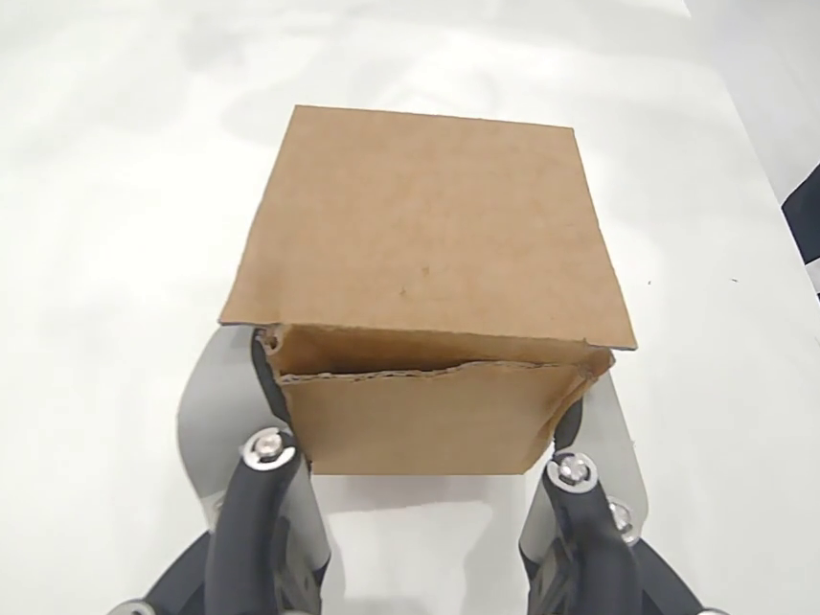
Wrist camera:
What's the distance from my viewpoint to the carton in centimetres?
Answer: From the lens, the carton is about 10.0 cm away.
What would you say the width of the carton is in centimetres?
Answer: Measured across, the carton comes to 8.1 cm.
